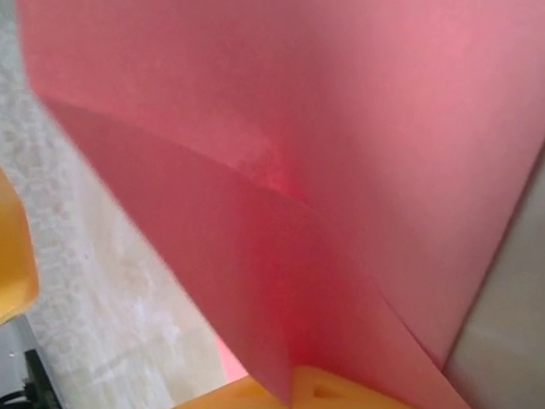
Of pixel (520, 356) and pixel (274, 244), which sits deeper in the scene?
pixel (274, 244)
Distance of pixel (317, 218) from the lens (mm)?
approx. 88 millimetres
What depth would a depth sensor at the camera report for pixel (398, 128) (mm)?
approx. 69 millimetres
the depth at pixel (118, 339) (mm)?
approx. 217 millimetres
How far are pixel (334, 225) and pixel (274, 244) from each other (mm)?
approx. 14 millimetres
